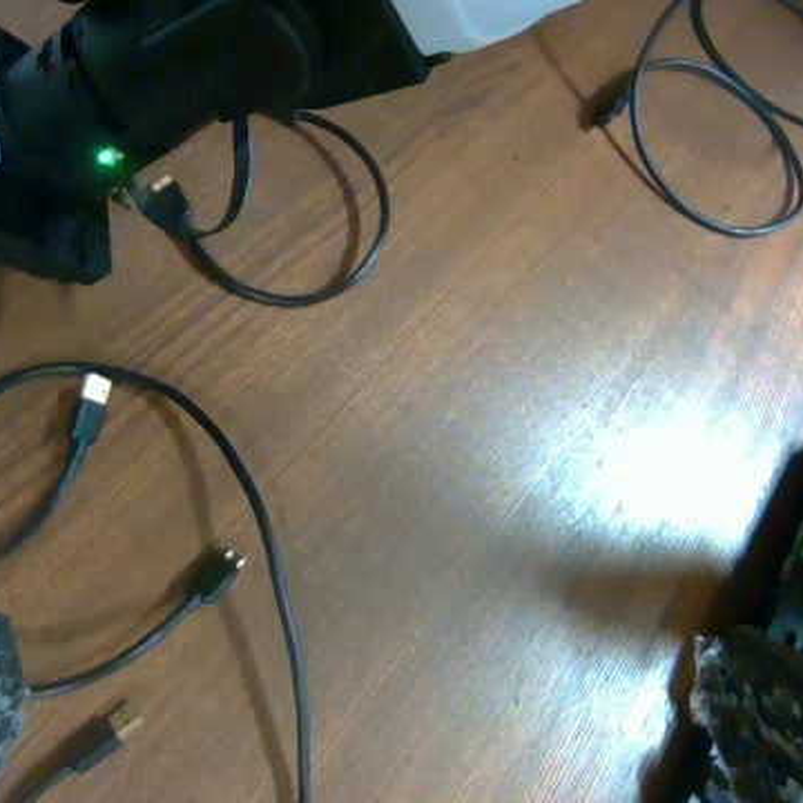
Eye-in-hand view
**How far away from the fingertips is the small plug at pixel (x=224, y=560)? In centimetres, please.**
The fingertips are 25.9 cm from the small plug at pixel (x=224, y=560).

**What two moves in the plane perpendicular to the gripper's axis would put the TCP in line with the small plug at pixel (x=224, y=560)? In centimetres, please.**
To center the small plug at pixel (x=224, y=560) on the tool axis, the gripper moves 7.3 cm to the left and 14.4 cm down.

